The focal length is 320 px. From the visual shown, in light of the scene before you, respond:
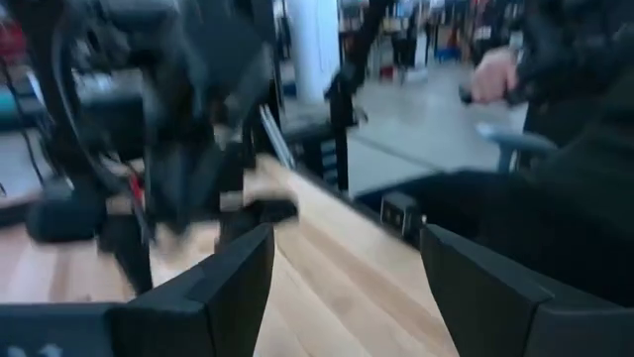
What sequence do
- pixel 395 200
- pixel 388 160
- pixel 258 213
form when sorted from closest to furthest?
pixel 258 213, pixel 395 200, pixel 388 160

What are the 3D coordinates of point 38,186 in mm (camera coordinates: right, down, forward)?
(-570, 13, 643)

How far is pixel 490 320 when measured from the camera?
0.07m

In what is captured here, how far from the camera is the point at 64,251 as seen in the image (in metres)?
0.47

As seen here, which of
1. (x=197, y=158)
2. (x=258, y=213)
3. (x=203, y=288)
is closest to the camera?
(x=203, y=288)

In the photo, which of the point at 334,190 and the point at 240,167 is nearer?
the point at 240,167

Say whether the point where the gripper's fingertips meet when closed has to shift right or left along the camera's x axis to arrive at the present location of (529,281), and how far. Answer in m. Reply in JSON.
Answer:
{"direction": "right", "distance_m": 0.033}

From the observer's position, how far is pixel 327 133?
84.3cm

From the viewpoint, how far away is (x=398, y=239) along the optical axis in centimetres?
42.9

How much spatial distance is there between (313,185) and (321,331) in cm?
31.3

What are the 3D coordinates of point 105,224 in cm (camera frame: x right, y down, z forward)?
(-14.3, 2.9, 21.3)

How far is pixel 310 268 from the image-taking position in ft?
1.30

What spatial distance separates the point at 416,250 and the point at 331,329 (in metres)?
0.16

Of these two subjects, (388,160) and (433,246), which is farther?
(388,160)

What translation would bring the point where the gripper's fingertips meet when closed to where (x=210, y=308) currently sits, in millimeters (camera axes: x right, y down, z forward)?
(-30, 5, -50)

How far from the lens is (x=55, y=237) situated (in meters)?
0.19

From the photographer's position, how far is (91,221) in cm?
20.7

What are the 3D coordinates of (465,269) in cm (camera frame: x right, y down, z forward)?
(3.6, 2.2, 7.9)

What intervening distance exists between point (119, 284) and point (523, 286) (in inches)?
17.92

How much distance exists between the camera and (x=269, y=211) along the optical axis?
274 millimetres

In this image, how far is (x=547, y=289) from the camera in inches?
2.45

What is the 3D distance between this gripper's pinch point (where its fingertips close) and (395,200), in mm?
330

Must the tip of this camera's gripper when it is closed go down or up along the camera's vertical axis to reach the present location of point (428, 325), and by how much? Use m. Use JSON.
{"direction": "down", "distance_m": 0.122}

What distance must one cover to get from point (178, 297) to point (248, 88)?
0.555 feet

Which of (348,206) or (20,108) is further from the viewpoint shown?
(20,108)

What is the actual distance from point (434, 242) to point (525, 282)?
3.1 centimetres

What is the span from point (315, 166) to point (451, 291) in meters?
0.77
